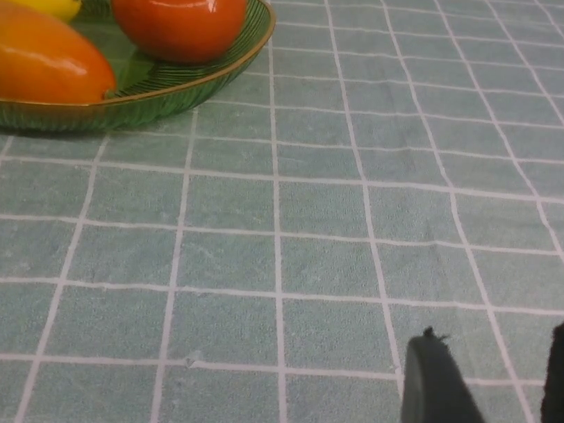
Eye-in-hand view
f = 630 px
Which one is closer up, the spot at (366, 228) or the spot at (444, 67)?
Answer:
spot at (366, 228)
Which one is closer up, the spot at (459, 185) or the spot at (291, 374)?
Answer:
spot at (291, 374)
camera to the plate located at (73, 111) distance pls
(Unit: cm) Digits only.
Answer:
31.7
